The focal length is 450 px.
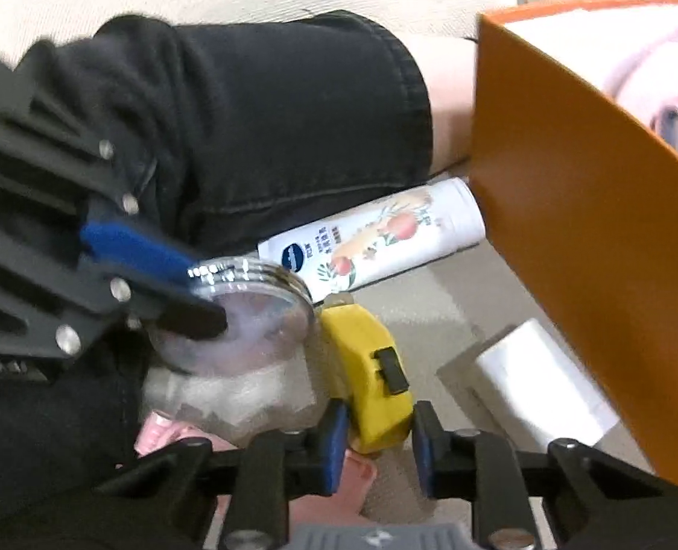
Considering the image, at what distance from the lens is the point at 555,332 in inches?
7.47

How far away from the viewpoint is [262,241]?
23.8cm

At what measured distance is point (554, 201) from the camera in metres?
0.155

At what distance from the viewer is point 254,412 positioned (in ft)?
0.647

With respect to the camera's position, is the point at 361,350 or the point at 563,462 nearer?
the point at 563,462

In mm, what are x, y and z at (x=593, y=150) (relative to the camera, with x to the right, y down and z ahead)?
(78, -41, 122)

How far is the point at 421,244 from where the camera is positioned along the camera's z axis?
8.27 inches

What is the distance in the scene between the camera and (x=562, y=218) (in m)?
0.154

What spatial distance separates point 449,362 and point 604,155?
0.112 meters

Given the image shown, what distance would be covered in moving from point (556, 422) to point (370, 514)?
81 mm

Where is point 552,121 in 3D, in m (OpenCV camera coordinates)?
(0.071, -0.053, 0.135)

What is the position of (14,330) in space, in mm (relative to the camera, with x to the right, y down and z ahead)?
(-80, 12, 90)

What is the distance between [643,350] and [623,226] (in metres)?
0.047

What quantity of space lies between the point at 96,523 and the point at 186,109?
169 millimetres

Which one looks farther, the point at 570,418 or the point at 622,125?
the point at 570,418

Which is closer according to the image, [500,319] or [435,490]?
[435,490]

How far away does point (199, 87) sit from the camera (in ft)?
0.597

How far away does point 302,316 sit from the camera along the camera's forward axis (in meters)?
0.188

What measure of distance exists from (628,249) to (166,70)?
0.643ft

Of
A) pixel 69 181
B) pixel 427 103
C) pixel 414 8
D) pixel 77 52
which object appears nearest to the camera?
pixel 69 181

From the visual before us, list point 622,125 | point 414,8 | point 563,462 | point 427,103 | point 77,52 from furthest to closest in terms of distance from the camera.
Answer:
point 414,8 > point 427,103 > point 77,52 > point 622,125 > point 563,462

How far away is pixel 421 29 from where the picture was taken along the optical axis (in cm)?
28.5

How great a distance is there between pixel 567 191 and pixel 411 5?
20.7cm
